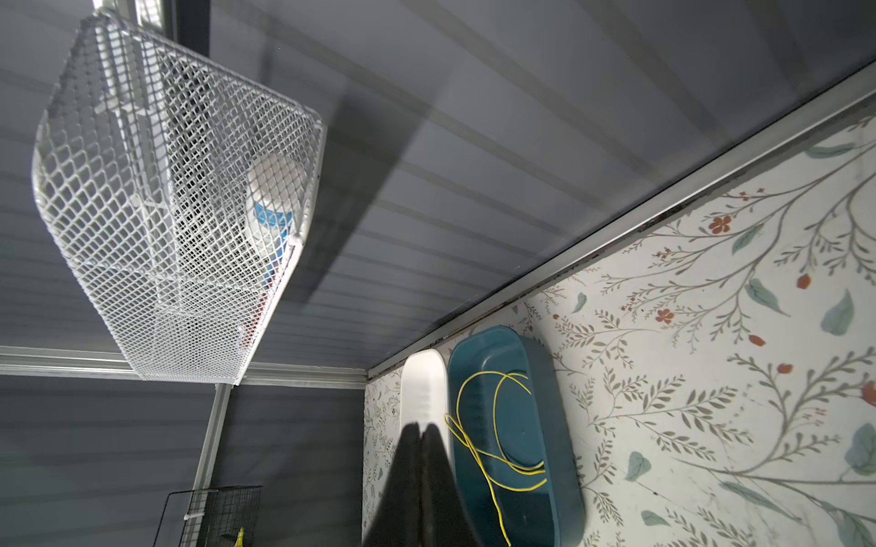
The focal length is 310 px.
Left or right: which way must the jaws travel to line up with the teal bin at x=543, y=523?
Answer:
right
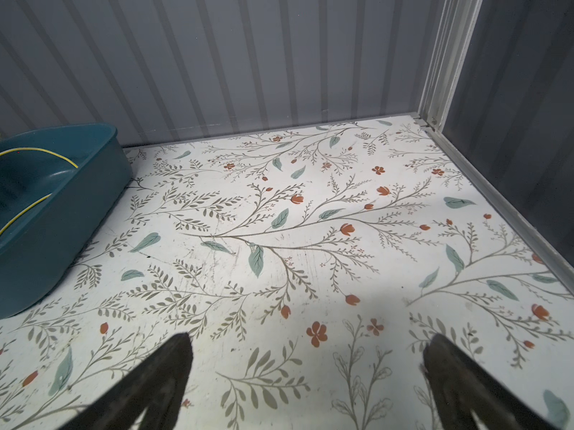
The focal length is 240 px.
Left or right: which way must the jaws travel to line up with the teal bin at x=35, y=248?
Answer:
left
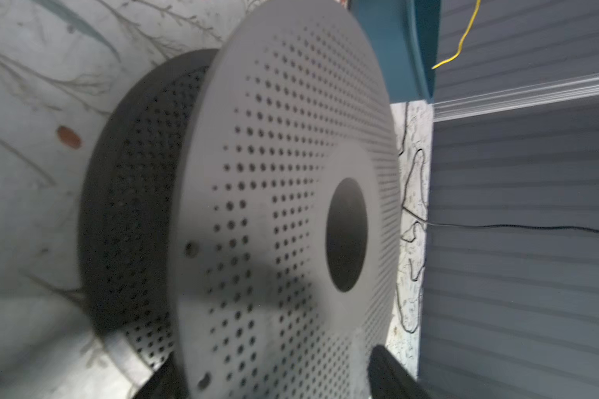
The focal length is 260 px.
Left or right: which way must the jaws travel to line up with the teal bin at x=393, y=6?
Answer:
right
